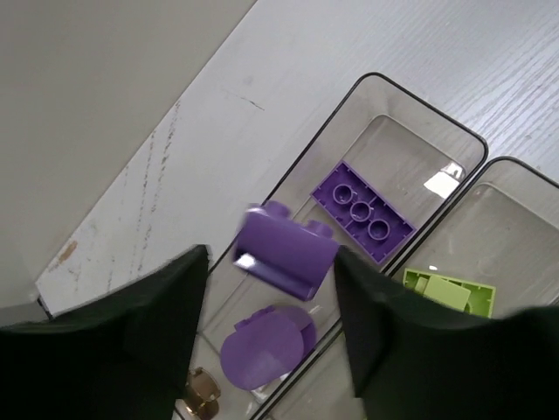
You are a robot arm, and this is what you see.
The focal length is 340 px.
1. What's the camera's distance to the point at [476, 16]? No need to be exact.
approx. 22 centimetres
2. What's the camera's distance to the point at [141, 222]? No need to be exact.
approx. 31 centimetres
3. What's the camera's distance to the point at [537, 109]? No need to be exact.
approx. 20 centimetres
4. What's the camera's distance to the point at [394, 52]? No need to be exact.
approx. 24 centimetres
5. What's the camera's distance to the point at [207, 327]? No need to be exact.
approx. 27 centimetres
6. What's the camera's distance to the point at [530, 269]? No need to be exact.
approx. 20 centimetres
